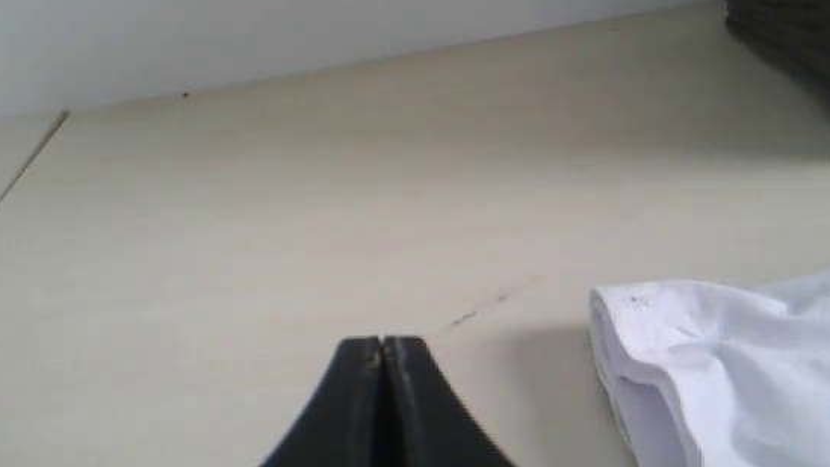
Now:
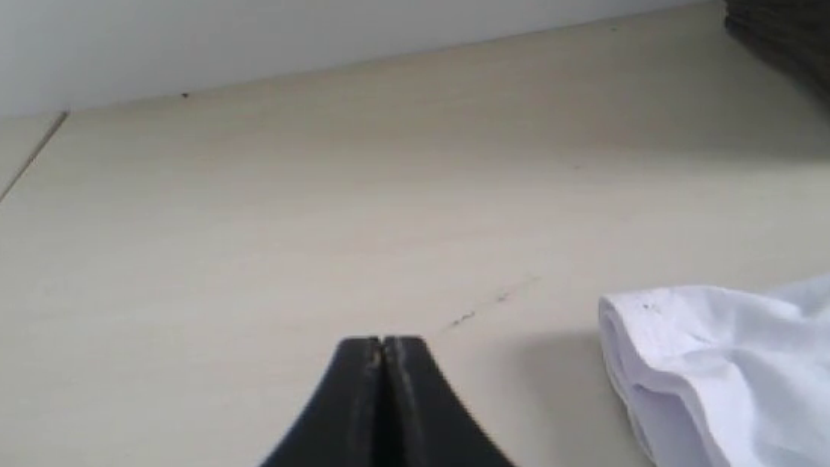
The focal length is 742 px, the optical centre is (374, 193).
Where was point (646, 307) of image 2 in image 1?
[634, 300]
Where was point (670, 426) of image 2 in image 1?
[653, 419]
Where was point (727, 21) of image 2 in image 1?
[728, 21]
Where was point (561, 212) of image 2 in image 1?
[555, 208]
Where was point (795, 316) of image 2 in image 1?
[783, 313]
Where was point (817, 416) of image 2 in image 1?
[798, 410]
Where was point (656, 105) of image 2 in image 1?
[655, 103]
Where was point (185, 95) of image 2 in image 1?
[185, 95]
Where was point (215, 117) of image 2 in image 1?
[218, 111]
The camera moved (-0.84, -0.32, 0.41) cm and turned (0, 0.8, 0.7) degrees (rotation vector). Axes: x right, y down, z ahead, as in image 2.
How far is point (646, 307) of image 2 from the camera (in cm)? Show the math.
In image 1: (634, 300)
Lens distortion: small
Corrected for the turn = (634, 300) rotated by (0, -0.8, -0.7) degrees = (624, 296)
Disparity in x = 624 - 646 = -22 px
Pixels from centre = 624 - 374 = 250 px
Depth = (focal length × move right - pixels from centre × move ahead) / disparity = (742 × (-0.84) - 250 × 0.41) / (-22) = (-623.28 - 102.5) / (-22) = -725.78 / (-22) = 33.0 cm
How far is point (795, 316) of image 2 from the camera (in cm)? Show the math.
In image 1: (783, 313)
Lens distortion: small
Corrected for the turn = (783, 313) rotated by (0, -0.8, -0.7) degrees = (771, 307)
Disparity in x = 771 - 795 = -24 px
Pixels from centre = 771 - 374 = 397 px
Depth = (focal length × move right - pixels from centre × move ahead) / disparity = (742 × (-0.84) - 397 × 0.41) / (-24) = (-623.28 - 162.77) / (-24) = -786.05 / (-24) = 32.8 cm
